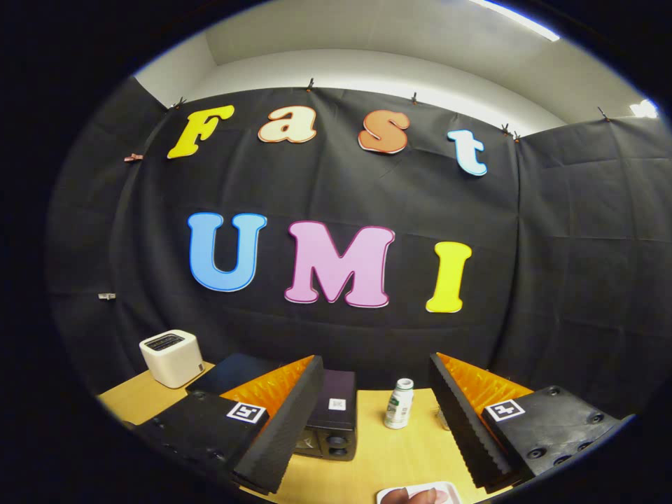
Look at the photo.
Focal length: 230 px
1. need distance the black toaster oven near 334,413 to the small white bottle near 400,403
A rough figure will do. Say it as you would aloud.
Nineteen centimetres
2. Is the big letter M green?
No, it's pinkish purple.
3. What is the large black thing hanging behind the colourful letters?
It is a black cloth hung up as a backdrop.
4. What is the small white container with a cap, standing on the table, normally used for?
Holding a liquid.
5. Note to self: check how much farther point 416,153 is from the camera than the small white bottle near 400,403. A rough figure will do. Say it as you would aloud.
Forty-five centimetres
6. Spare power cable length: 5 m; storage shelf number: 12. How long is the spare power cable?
The spare power cable is 5 m long.
